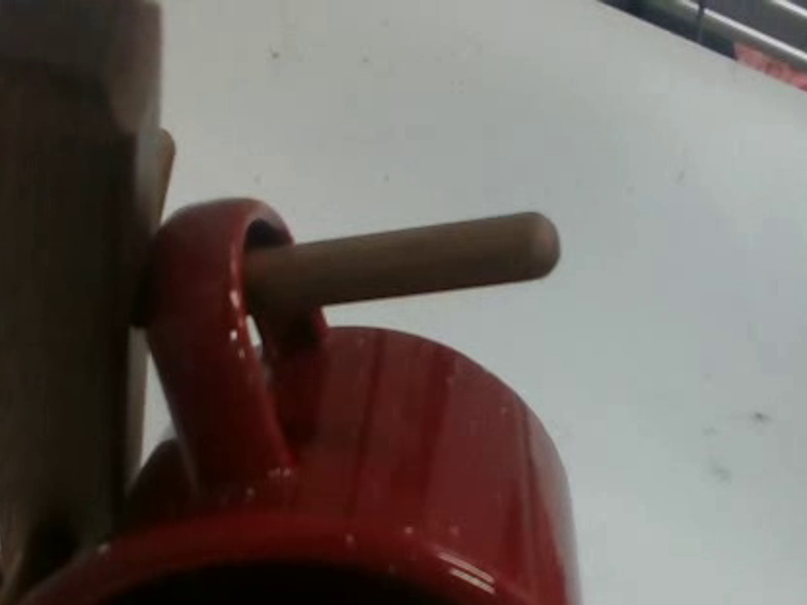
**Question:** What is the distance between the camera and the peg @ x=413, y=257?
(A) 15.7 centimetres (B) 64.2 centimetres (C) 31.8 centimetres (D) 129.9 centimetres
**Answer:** A

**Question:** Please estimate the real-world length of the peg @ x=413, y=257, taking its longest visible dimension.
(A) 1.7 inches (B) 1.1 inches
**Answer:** A

